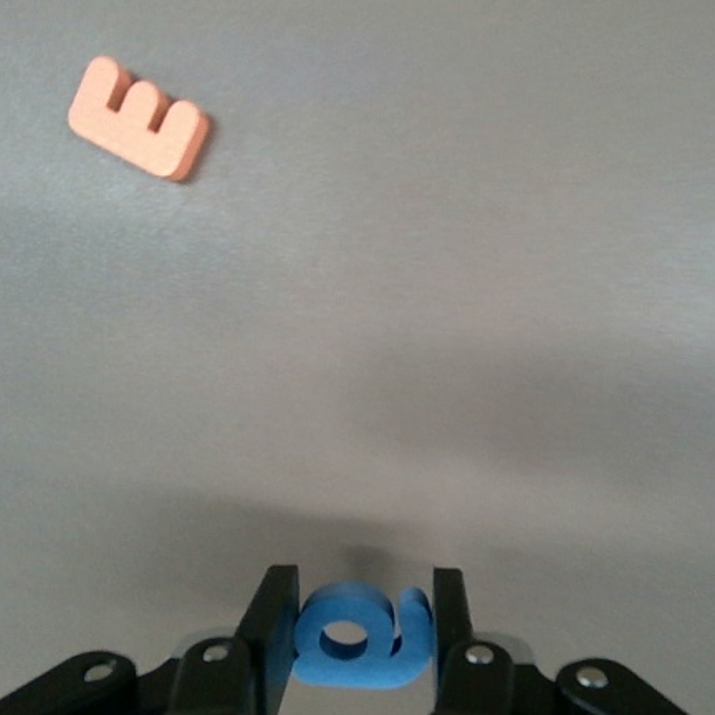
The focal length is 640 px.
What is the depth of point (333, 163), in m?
0.170
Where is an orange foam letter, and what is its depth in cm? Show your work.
Location: (121, 116)
Endpoints: (79, 89), (200, 151)
Span in the image = sqrt((200 - 79)^2 + (151 - 89)^2) = 136 px
Actual span ≈ 3.3 cm
Distance from the camera = focal length * actual span / span in the image = 640 * 3.3 / 136 = 15.5 cm
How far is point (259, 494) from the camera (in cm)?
18.3
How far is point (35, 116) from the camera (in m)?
0.170
